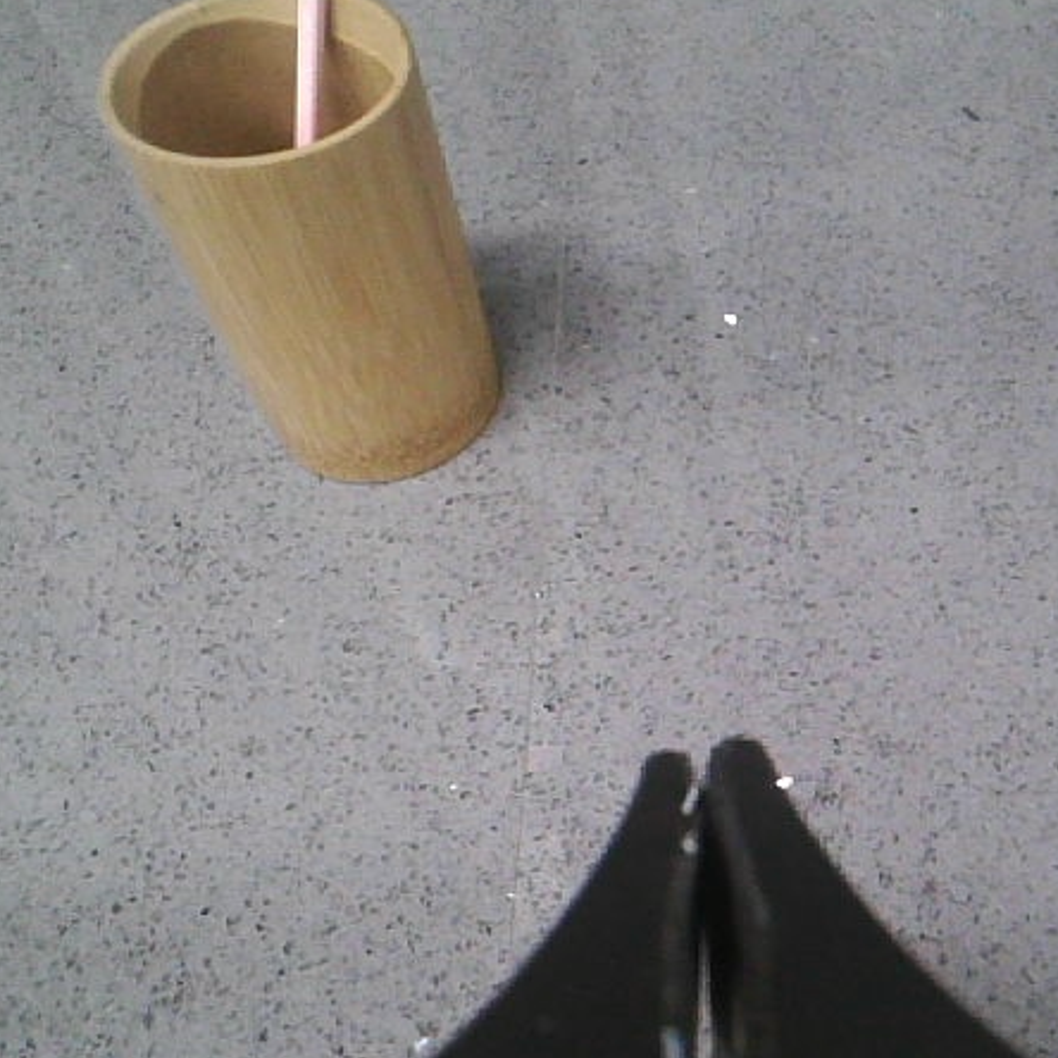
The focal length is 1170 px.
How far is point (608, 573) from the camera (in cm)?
36.7
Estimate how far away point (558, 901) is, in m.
0.31
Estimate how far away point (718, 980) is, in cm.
9.6
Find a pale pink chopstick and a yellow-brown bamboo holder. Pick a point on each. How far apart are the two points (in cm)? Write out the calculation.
Pale pink chopstick: pixel (306, 113), depth ≈ 33.2 cm
Yellow-brown bamboo holder: pixel (327, 258), depth ≈ 30.9 cm
Offset in the image plane ≈ 4.7 cm
Depth offset = 33.2 − 30.9 = 2.3 cm
Total distance = √(offset in the image plane² + depth offset²) = √(4.7² + 2.3²) = 5.2 cm
